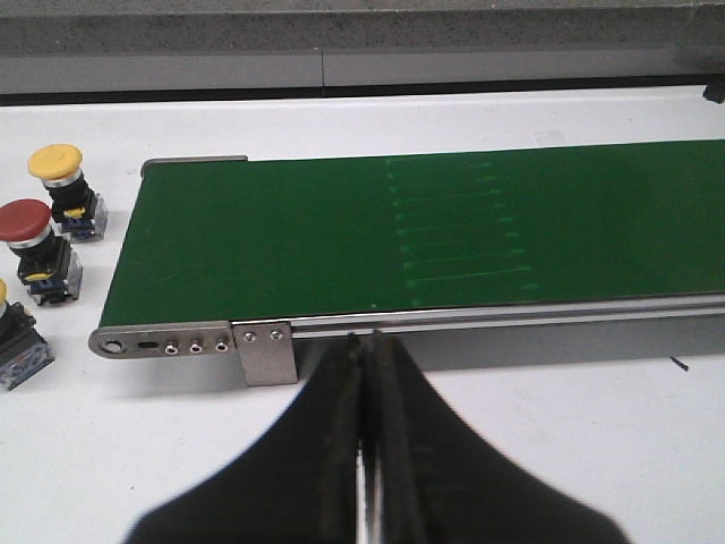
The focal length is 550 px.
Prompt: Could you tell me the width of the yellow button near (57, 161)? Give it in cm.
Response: 3.7

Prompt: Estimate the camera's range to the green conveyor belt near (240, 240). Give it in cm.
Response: 36.7

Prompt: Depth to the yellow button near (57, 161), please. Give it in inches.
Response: 16.2

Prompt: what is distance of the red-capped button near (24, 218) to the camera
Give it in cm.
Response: 37.1

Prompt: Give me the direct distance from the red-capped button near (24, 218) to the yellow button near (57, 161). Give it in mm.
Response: 60

